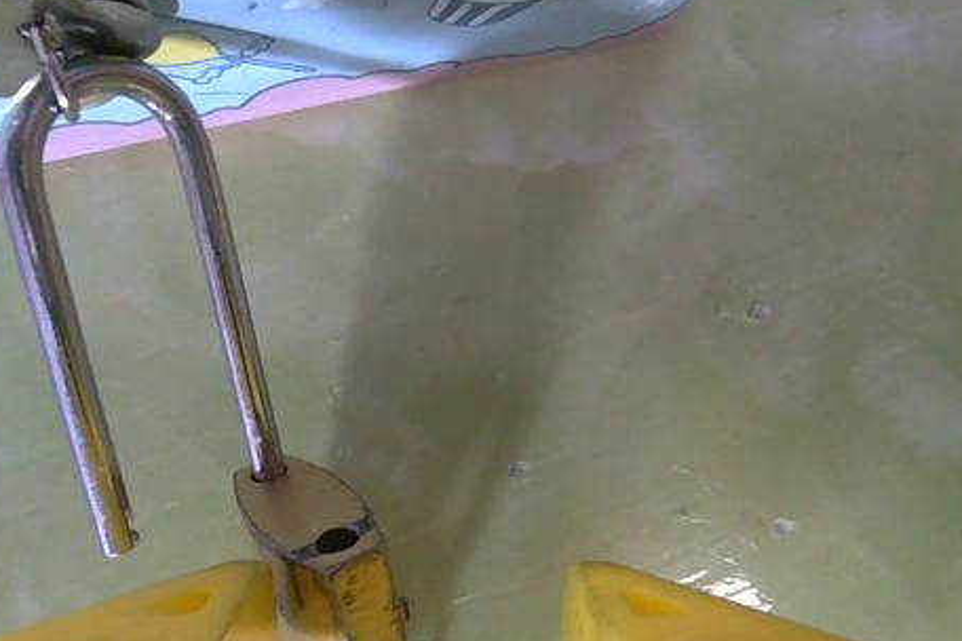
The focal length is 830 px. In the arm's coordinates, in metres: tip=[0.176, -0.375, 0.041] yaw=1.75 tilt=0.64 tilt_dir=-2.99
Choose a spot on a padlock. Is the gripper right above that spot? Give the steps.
Padlock: pixel (340, 618)
Spot straight below the gripper: (412, 520)
Offset right in the image ≈ -0.008 m
Offset up in the image ≈ -0.007 m
Image right, in the arm's axes = (cos(yaw), sin(yaw)) = (cos(1.75), sin(1.75)) = (-0.178, 0.984)
Image up, in the arm's axes = (-sin(yaw), cos(yaw)) = (-0.984, -0.178)
Move = offset right * image right + offset up * image up = -0.008 * (-0.178, 0.984) + (-0.007) * (-0.984, -0.178) = (0.008, -0.007) m
Goal = tip + move = (0.176, -0.375) + (0.008, -0.007) = (0.184, -0.382) m
Length of the move = sqrt(0.008^2 + (-0.007)^2) = 0.011 m
Lined up (within 0.02 m)? 0.011 < 0.02, so yes
